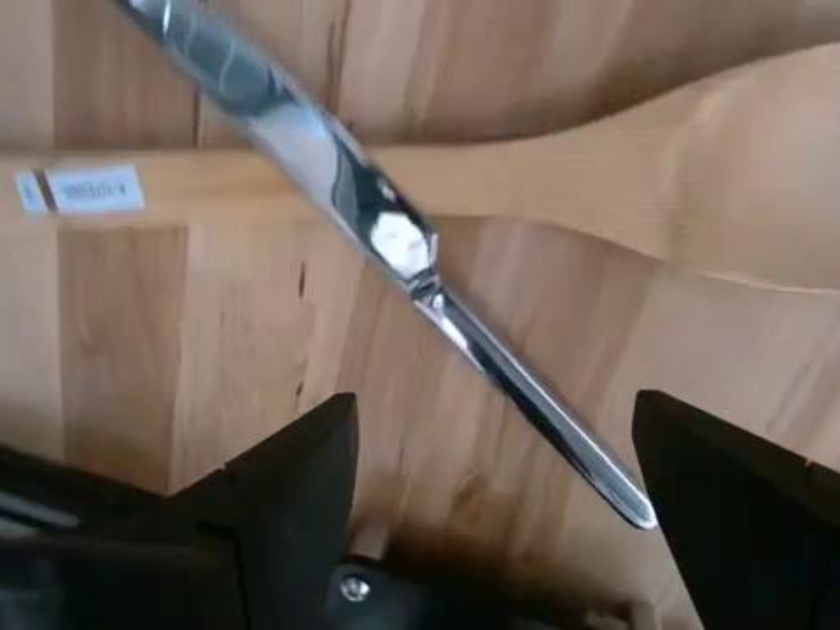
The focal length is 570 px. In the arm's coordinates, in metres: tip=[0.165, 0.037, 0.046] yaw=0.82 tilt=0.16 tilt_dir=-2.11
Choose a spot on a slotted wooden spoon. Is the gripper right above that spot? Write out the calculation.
Slotted wooden spoon: pixel (616, 167)
Where the gripper would land: (524, 302)
Error right in the image ≈ 0.023 m
Error up in the image ≈ 0.039 m
Image right, in the arm's axes = (cos(yaw), sin(yaw)) = (cos(0.82), sin(0.82)) = (0.682, 0.731)
Image up, in the arm's axes = (-sin(yaw), cos(yaw)) = (-0.731, 0.682)
Move = error right * image right + error up * image up = 0.023 * (0.682, 0.731) + 0.039 * (-0.731, 0.682) = (-0.013, 0.043) m
New position = tip + move = (0.165, 0.037) + (-0.013, 0.043) = (0.152, 0.080) m
Distance to move = sqrt((-0.013)^2 + 0.043^2) = 0.045 m
Lined up (within 0.02 m)? 0.045 >= 0.02, so no
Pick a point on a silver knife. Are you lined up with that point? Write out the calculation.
Silver knife: pixel (389, 237)
Where the gripper would land: (524, 302)
Error right in the image ≈ -0.039 m
Error up in the image ≈ 0.018 m
Image right, in the arm's axes = (cos(yaw), sin(yaw)) = (cos(0.82), sin(0.82)) = (0.682, 0.731)
Image up, in the arm's axes = (-sin(yaw), cos(yaw)) = (-0.731, 0.682)
Move = error right * image right + error up * image up = -0.039 * (0.682, 0.731) + 0.018 * (-0.731, 0.682) = (-0.040, -0.016) m
New position = tip + move = (0.165, 0.037) + (-0.040, -0.016) = (0.125, 0.021) m
Distance to move = sqrt((-0.040)^2 + (-0.016)^2) = 0.043 m
Lined up (within 0.02 m)? 0.043 >= 0.02, so no
